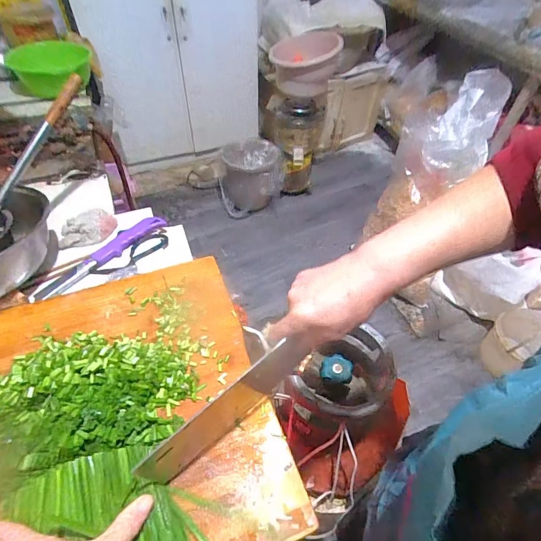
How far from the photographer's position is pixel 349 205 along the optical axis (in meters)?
1.928

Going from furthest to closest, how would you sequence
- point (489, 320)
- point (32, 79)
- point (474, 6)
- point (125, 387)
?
point (474, 6), point (489, 320), point (32, 79), point (125, 387)

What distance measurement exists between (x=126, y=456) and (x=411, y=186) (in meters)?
1.269

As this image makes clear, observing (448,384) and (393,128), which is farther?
(393,128)

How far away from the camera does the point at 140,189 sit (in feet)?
5.758

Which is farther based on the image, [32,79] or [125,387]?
[32,79]

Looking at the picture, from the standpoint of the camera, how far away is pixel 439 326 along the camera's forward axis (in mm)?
1385

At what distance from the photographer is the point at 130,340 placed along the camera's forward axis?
46.2 centimetres

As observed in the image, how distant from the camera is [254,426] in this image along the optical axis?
1.324ft

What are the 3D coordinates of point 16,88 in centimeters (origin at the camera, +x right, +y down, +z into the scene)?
(-86.2, -61.8, 119.9)

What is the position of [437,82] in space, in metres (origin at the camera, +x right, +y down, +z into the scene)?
(0.872, -0.985, 1.852)

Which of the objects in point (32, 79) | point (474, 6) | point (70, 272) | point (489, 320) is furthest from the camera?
point (474, 6)

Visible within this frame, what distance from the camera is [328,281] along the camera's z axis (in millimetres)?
339

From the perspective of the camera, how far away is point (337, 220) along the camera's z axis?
1857 mm

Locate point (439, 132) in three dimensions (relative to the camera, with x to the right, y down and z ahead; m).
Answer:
(0.606, -0.495, 1.271)

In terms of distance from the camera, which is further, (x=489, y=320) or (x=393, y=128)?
(x=393, y=128)

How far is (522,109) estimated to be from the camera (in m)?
1.461

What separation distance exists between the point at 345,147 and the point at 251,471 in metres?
2.119

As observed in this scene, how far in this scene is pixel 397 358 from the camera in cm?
133.2

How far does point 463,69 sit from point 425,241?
2.031 metres

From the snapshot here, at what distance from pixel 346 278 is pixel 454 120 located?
48.56 inches

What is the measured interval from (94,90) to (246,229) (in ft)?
2.681

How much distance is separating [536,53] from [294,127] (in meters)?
0.937
